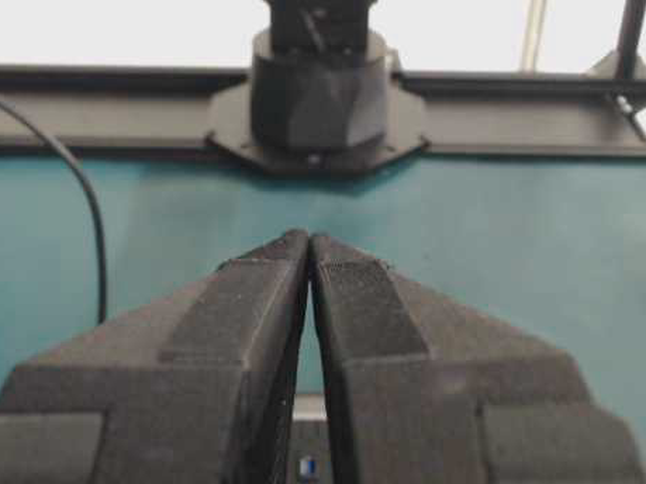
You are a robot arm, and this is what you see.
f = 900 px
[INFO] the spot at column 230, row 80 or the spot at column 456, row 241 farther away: The spot at column 230, row 80.
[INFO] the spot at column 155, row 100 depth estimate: 86.9 centimetres.
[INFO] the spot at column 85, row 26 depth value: 105.0 centimetres.
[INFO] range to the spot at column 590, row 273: 64.1 centimetres.
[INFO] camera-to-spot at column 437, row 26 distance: 108.3 centimetres.
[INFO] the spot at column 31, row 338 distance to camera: 57.8 centimetres.
